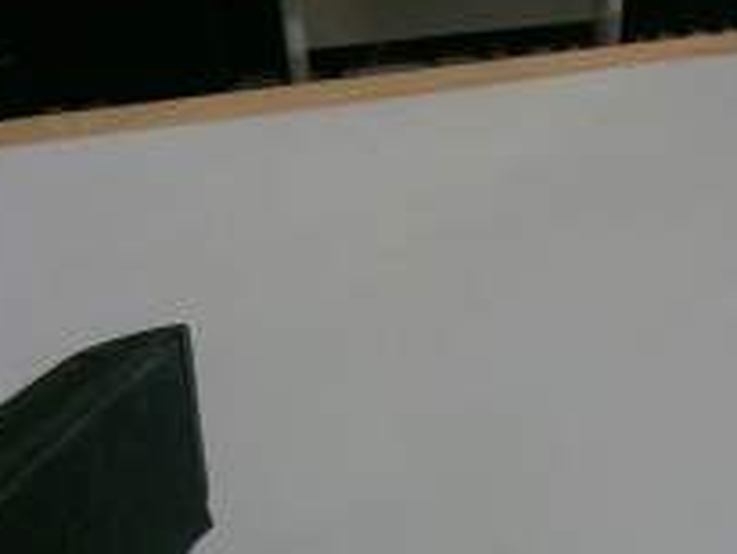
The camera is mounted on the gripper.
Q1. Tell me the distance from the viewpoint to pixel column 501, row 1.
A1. Pixel column 501, row 1 sits about 163.8 centimetres away.

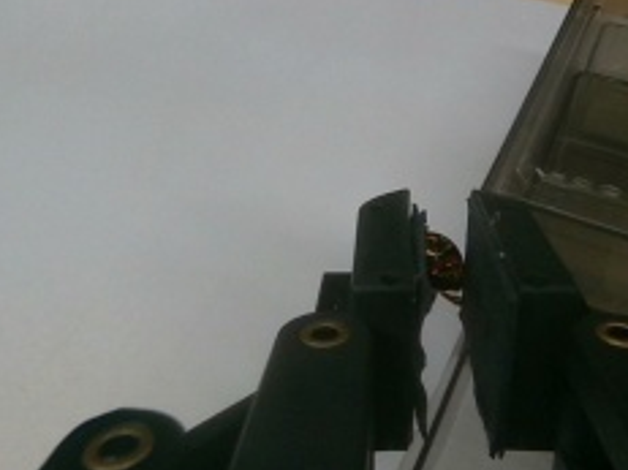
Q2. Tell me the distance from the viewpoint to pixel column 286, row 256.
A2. Pixel column 286, row 256 sits about 26.3 centimetres away.

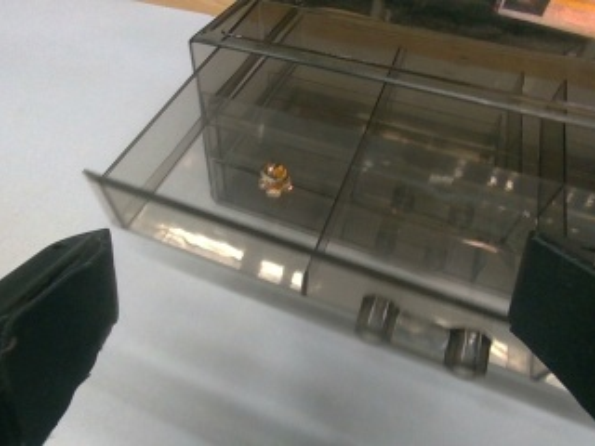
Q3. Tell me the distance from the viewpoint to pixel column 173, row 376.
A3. Pixel column 173, row 376 sits about 18.2 centimetres away.

